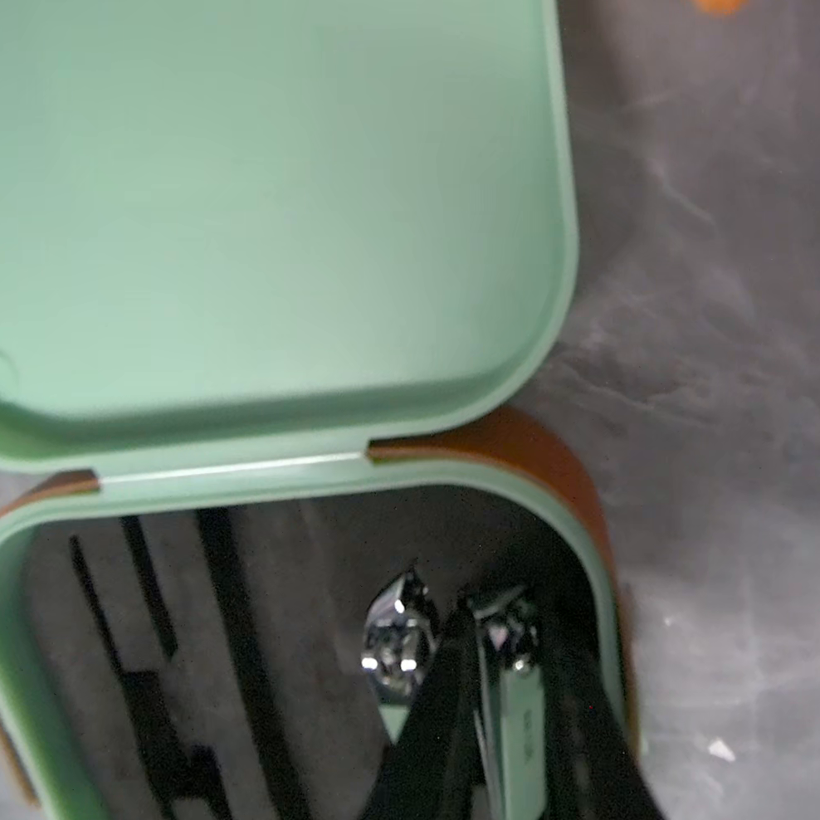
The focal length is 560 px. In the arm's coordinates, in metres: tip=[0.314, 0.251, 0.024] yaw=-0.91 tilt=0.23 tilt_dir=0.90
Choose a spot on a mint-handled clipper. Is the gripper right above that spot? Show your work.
Mint-handled clipper: pixel (523, 727)
Going straight down, the gripper lands at: (484, 648)
Gap right in the image ≈ 0.007 m
Gap up in the image ≈ -0.004 m
Image right, in the arm's axes = (cos(yaw), sin(yaw)) = (cos(-0.91), sin(-0.91)) = (0.614, -0.790)
Image up, in the arm's axes = (-sin(yaw), cos(yaw)) = (0.790, 0.614)
Move = gap right * image right + gap up * image up = 0.007 * (0.614, -0.790) + (-0.004) * (0.790, 0.614) = (0.001, -0.008) m
Target = tip + move = (0.314, 0.251) + (0.001, -0.008) = (0.315, 0.243) m
Length of the move = sqrt(0.001^2 + (-0.008)^2) = 0.008 m
Lined up (within 0.02 m)? 0.008 < 0.02, so yes
